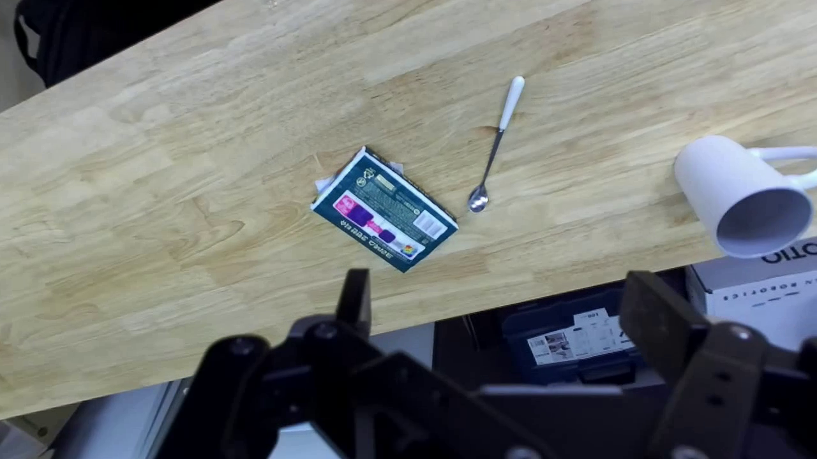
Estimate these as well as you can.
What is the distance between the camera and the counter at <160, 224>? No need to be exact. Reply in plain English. The camera is 672 millimeters from the counter at <160, 224>.
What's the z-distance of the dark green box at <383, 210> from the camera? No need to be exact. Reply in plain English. The camera is 588 millimeters from the dark green box at <383, 210>.
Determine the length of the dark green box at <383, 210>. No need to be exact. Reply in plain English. Looks like 159 millimeters.
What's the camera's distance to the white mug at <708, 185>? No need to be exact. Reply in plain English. Roughly 475 millimeters.
